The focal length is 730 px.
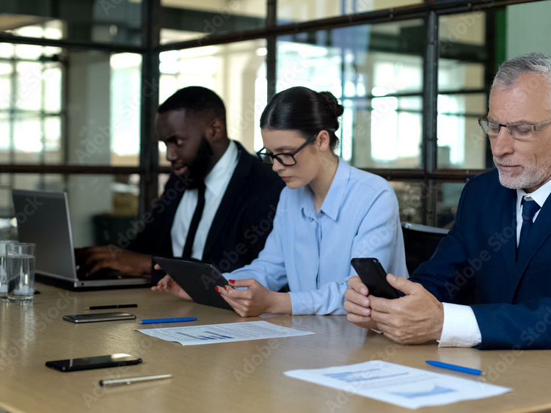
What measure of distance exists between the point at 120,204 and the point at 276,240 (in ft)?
10.0

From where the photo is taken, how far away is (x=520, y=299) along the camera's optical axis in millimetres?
1860

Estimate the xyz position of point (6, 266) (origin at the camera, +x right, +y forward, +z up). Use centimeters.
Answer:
(-82, 229, -18)

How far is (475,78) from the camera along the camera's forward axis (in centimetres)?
396

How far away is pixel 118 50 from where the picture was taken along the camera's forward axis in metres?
5.37

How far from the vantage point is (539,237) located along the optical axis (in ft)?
5.95

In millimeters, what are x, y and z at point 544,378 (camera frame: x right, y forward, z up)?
(488, 1308, -313)

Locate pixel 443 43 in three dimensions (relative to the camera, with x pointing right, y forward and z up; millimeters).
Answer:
(841, 3622, 816)

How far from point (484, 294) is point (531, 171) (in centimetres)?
39

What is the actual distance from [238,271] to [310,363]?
3.73 ft

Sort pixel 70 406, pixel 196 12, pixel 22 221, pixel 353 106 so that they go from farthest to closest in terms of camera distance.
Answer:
pixel 196 12 → pixel 353 106 → pixel 22 221 → pixel 70 406

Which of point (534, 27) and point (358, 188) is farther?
point (534, 27)

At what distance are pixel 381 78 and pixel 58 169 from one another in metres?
2.44

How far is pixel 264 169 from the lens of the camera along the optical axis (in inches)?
125

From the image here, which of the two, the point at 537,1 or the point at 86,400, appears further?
the point at 537,1

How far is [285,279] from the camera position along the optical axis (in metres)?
2.59

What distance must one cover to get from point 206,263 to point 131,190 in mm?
3549

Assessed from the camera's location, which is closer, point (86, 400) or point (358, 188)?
point (86, 400)

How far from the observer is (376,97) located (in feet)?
13.2

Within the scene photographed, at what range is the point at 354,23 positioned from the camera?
4069mm

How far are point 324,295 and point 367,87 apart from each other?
2216 millimetres

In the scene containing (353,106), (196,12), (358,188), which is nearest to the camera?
(358,188)

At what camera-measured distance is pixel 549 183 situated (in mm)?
1889
